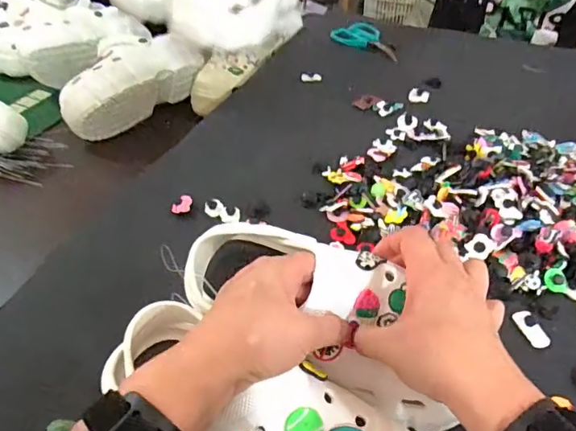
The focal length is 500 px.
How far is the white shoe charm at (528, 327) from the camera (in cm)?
46.1
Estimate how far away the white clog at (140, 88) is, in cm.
87.1
